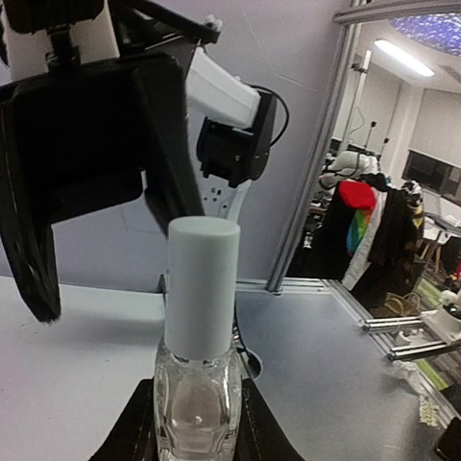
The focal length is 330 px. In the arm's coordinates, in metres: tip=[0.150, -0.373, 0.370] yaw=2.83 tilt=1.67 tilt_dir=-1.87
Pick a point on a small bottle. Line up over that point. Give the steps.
Small bottle: pixel (198, 375)
Going straight down, the gripper lands: below the image
Error right in the image: about -0.005 m
Error up in the image: about -0.016 m, after correcting for the viewing angle (in raw pixels, the point is above the landing spot)
Image right, in the arm's axes = (cos(yaw), sin(yaw)) = (cos(2.83), sin(2.83)) = (-0.952, 0.307)
Image up, in the arm's axes = (-sin(yaw), cos(yaw)) = (-0.307, -0.952)
Move = error right * image right + error up * image up = -0.005 * (-0.952, 0.307) + (-0.016) * (-0.307, -0.952) = (0.010, 0.014) m
Goal = tip + move = (0.150, -0.373) + (0.010, 0.014) = (0.160, -0.359) m
Length of the move = sqrt(0.010^2 + 0.014^2) = 0.017 m
Already lined up (within 0.02 m)? 0.017 < 0.02, so yes
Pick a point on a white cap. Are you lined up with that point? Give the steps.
White cap: pixel (204, 244)
Going straight down, the gripper lands: below the image
Error right in the image: about -0.010 m
Error up in the image: about -0.012 m, after correcting for the viewing angle (in raw pixels, the point is above the landing spot)
Image right, in the arm's axes = (cos(yaw), sin(yaw)) = (cos(2.83), sin(2.83)) = (-0.952, 0.307)
Image up, in the arm's axes = (-sin(yaw), cos(yaw)) = (-0.307, -0.952)
Move = error right * image right + error up * image up = -0.010 * (-0.952, 0.307) + (-0.012) * (-0.307, -0.952) = (0.013, 0.008) m
Goal = tip + move = (0.150, -0.373) + (0.013, 0.008) = (0.163, -0.365) m
Length of the move = sqrt(0.013^2 + 0.008^2) = 0.015 m
Lined up (within 0.02 m)? 0.015 < 0.02, so yes
